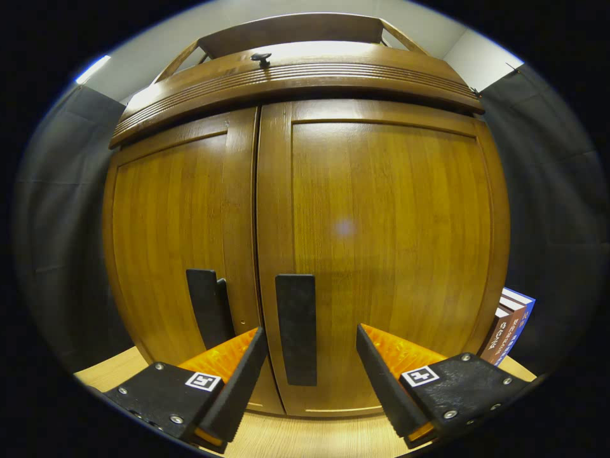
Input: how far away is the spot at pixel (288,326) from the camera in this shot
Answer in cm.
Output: 17
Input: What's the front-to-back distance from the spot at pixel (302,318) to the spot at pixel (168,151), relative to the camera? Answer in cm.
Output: 3
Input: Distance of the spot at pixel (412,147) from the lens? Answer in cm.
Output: 17
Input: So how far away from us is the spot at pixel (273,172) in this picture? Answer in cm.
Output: 18
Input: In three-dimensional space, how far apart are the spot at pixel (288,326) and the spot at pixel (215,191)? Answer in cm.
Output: 16
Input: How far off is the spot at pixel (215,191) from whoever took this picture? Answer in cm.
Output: 19
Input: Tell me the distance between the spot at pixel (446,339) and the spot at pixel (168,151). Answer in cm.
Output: 44
